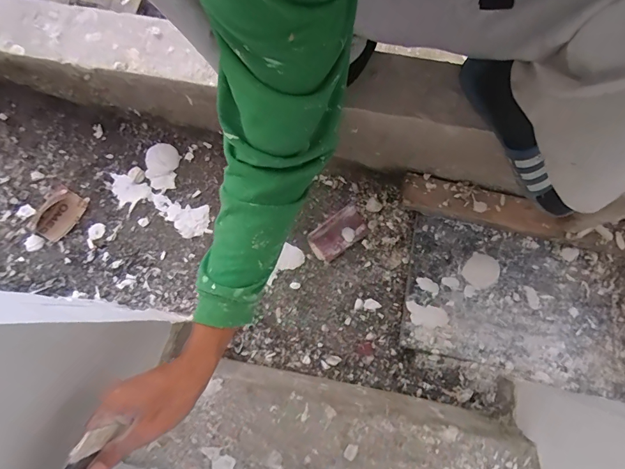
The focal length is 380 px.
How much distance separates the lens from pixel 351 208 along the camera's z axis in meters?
0.806

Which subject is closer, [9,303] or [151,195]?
[9,303]

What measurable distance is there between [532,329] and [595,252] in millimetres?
224

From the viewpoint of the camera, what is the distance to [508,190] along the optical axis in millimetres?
768

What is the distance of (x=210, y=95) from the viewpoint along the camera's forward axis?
67.1cm

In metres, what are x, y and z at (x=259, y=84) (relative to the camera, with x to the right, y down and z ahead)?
(-0.041, -0.119, 0.304)

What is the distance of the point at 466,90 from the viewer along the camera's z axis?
586 mm

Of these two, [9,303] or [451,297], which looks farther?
[451,297]

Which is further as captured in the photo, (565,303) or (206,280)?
(565,303)

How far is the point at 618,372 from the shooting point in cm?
69.3

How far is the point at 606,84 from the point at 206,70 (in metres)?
0.557

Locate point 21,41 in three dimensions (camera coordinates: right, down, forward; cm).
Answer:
(-48.9, -32.6, 67.6)

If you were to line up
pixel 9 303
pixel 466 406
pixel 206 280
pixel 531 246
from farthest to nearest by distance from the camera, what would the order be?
pixel 531 246, pixel 466 406, pixel 9 303, pixel 206 280

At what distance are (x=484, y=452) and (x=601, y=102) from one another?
468mm

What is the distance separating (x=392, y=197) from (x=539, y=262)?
1.099 feet

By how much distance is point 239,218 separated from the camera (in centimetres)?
41.2

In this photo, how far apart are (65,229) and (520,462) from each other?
91.4 centimetres

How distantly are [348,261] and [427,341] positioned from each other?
0.737 feet

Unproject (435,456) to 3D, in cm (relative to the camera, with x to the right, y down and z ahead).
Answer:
(17.3, 31.2, 52.6)

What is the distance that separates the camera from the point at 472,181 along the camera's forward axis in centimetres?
75.4

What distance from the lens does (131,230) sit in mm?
822

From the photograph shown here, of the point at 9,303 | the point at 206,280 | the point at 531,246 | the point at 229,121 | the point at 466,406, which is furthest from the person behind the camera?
the point at 531,246

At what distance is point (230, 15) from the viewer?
25.0 cm
